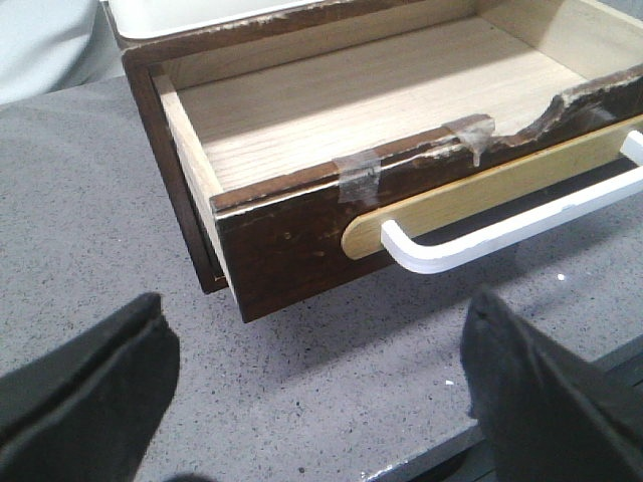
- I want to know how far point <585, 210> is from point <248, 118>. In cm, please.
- approximately 23.1 cm
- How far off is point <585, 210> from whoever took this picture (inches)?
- approximately 9.4 in
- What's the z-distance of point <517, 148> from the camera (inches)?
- approximately 9.5 in
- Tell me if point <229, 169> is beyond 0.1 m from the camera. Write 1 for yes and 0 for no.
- 1
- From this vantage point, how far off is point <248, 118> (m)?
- approximately 0.365 m
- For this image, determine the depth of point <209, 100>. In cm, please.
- approximately 38.3 cm
